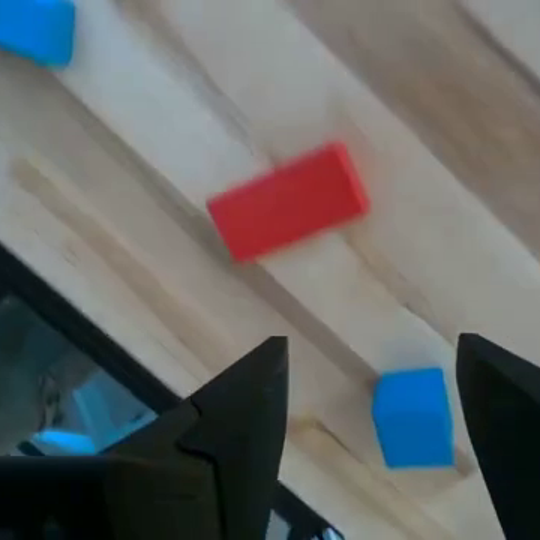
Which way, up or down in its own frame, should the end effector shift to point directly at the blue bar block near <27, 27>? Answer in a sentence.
To aim directly at the blue bar block near <27, 27>, the end effector must shift, in its own frame, up.
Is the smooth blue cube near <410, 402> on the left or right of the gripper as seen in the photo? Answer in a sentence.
Relative to the gripper, the smooth blue cube near <410, 402> is on the right.
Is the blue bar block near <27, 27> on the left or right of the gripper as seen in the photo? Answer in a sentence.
Relative to the gripper, the blue bar block near <27, 27> is on the left.
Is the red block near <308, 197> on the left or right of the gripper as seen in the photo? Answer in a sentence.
Relative to the gripper, the red block near <308, 197> is on the left.
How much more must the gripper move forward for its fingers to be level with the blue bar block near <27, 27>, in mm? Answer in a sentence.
Projected onto the approach axis, the distance from the fingertips to the blue bar block near <27, 27> comes to 116 millimeters.
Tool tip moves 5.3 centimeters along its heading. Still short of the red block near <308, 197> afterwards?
yes
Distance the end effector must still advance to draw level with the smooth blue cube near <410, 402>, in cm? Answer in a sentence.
Counting only the direction the gripper points, the smooth blue cube near <410, 402> is ahead of the jaw tips by 8.2 centimeters.
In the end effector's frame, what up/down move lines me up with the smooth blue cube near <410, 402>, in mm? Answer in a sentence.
In the tool frame, the vertical correction needed to align with the smooth blue cube near <410, 402> is 71 millimeters down.
